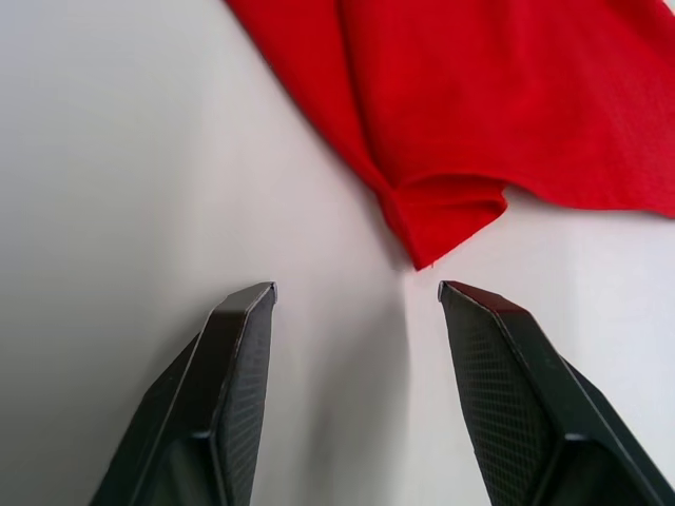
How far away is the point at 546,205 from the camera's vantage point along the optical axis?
14.5cm

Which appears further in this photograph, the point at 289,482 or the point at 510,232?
the point at 510,232

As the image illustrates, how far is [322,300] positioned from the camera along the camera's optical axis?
0.104 m

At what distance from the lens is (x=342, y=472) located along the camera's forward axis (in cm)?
9.2

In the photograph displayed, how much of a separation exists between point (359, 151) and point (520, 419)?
0.083m

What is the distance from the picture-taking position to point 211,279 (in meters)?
0.094

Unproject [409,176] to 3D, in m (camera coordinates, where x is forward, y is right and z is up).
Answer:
(0.121, 0.021, 0.021)

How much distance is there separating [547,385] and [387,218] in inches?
2.64

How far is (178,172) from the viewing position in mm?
99

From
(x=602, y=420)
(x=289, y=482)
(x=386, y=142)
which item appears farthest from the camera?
(x=386, y=142)

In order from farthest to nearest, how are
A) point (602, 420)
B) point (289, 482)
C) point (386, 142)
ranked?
point (386, 142), point (289, 482), point (602, 420)

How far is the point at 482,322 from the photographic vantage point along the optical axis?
0.079 m

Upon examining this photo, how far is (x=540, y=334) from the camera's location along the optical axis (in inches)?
2.68

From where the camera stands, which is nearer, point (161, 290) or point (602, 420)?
point (602, 420)

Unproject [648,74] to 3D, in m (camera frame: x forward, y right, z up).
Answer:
(0.205, 0.156, 0.088)

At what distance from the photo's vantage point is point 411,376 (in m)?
0.105

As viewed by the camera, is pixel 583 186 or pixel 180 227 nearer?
pixel 180 227

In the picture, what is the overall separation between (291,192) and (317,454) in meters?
0.064

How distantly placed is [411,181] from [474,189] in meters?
0.022

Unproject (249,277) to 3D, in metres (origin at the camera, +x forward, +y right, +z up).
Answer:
(0.098, -0.021, -0.007)

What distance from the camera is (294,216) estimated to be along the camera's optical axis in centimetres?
10.8

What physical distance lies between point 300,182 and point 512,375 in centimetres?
7.0

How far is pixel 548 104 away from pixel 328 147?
105 millimetres
